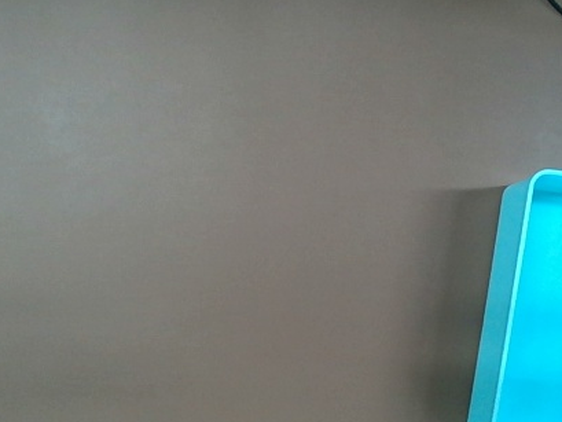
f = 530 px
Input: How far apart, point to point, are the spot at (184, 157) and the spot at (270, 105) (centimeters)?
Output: 9.9
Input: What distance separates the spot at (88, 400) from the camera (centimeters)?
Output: 56.5
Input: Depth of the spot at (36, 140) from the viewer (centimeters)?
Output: 56.4
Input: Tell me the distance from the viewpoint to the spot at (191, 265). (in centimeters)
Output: 55.1
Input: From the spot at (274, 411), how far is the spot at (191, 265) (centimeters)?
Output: 17.4
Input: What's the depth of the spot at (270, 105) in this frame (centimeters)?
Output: 53.9
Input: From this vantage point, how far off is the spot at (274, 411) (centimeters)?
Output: 54.5
